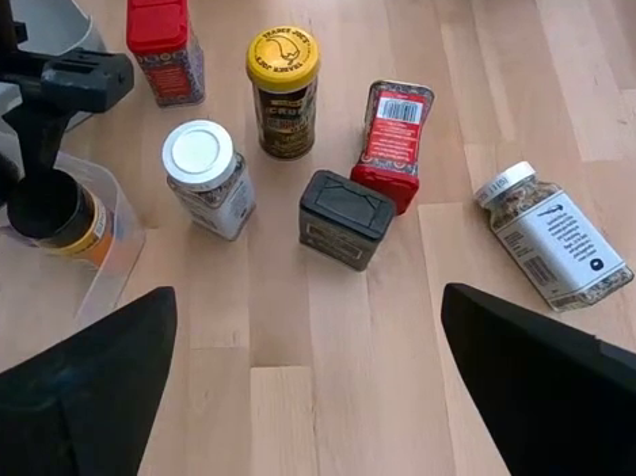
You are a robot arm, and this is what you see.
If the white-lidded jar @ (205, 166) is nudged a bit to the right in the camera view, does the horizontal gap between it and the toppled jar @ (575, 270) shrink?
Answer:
Yes.
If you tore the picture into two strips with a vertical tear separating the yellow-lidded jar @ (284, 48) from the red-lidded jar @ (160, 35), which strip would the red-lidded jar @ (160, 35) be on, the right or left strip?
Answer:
Left.
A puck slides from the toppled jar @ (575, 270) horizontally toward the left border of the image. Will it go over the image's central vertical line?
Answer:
Yes.
